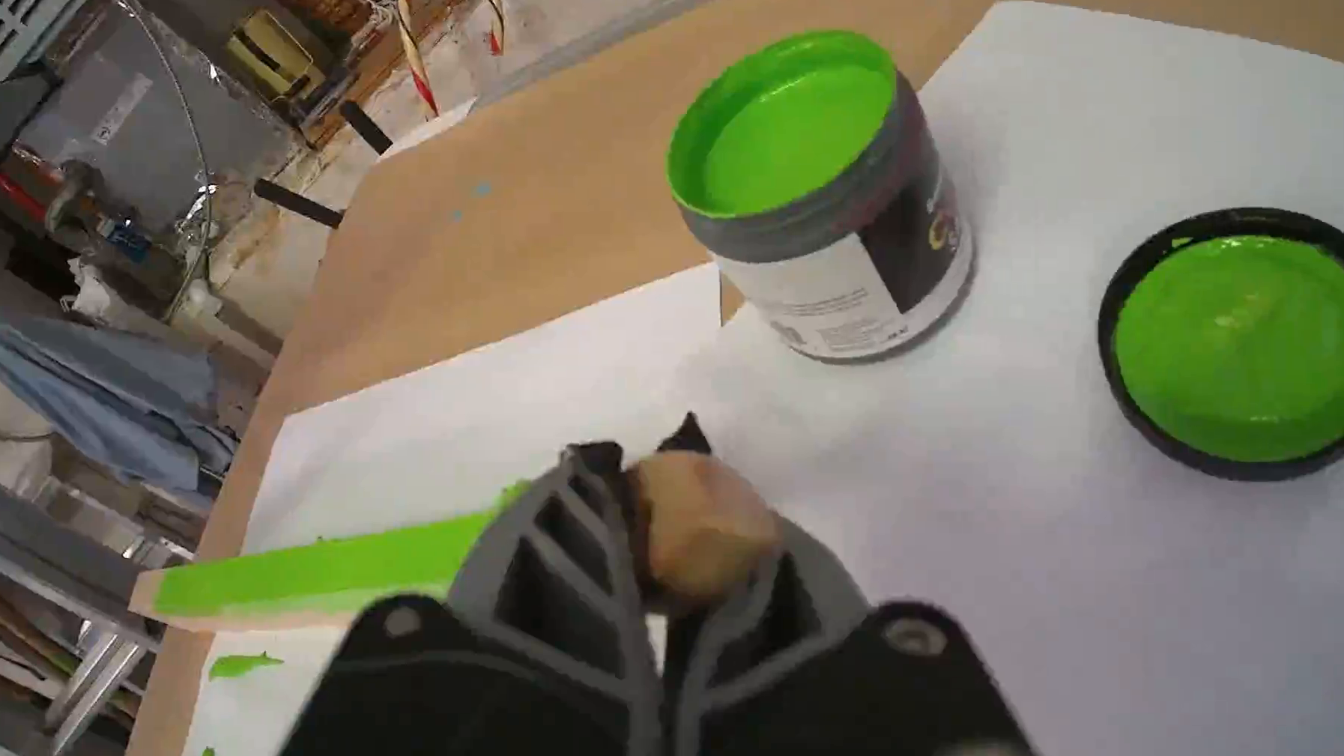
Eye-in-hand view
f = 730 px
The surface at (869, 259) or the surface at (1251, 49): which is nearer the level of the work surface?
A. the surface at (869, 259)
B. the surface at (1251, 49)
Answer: B
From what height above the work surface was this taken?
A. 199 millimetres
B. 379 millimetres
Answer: A
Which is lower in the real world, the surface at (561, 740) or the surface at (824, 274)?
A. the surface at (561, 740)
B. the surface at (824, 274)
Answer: B
